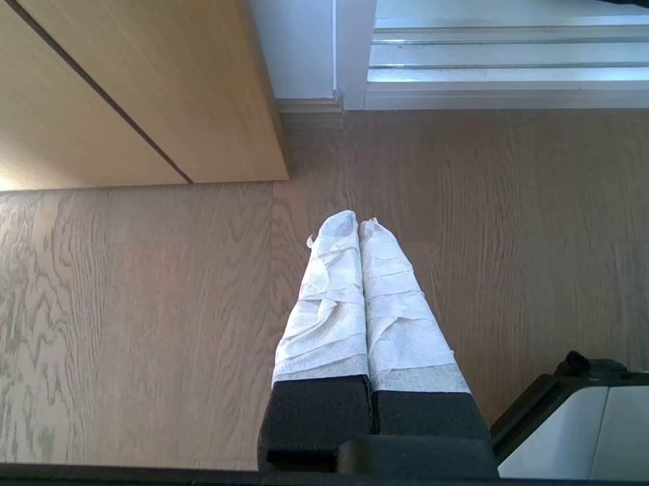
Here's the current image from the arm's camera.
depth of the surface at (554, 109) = 727 mm
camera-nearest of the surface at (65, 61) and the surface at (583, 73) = The surface at (65, 61)
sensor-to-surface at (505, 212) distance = 695 mm
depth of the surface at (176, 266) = 679 mm
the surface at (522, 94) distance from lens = 691 mm
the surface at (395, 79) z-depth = 664 mm
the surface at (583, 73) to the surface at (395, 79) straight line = 279 mm
